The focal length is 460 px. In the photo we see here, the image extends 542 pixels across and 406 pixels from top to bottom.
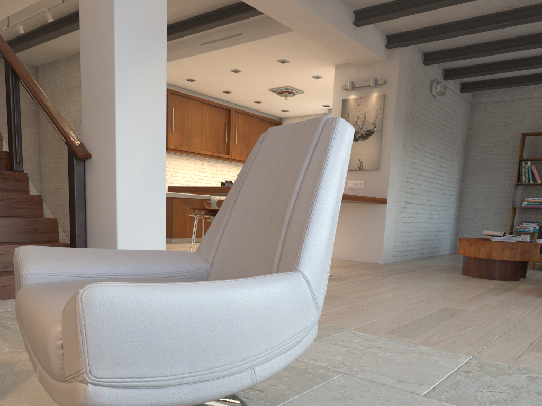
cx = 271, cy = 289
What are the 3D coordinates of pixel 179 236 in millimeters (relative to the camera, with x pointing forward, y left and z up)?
(8583, 1708, 975)

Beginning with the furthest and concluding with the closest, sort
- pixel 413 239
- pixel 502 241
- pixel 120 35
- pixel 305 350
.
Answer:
pixel 413 239, pixel 502 241, pixel 120 35, pixel 305 350

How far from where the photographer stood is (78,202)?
3.53 meters

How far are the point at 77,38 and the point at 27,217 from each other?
436cm

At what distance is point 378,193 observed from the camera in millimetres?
6528

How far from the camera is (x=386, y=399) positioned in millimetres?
1740

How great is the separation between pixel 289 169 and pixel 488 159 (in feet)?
27.5

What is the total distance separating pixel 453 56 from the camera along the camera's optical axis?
6.51m

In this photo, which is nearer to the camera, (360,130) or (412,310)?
(412,310)

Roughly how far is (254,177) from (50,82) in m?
8.01

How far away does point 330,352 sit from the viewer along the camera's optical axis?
2288 millimetres

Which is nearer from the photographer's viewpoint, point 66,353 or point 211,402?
point 66,353

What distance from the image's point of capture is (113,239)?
342cm

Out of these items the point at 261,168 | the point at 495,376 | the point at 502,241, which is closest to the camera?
the point at 261,168

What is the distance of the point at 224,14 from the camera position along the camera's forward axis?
18.2ft

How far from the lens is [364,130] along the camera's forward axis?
6.53 metres

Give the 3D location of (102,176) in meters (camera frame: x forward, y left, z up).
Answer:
(3.41, 1.24, 0.83)

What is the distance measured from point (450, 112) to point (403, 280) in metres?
4.45

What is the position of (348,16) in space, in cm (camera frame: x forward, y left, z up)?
(536, -90, 317)

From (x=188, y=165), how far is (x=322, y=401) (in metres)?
8.34

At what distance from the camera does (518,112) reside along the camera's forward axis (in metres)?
8.25

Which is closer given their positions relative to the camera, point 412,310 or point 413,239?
point 412,310

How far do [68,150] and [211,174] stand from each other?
21.2 ft
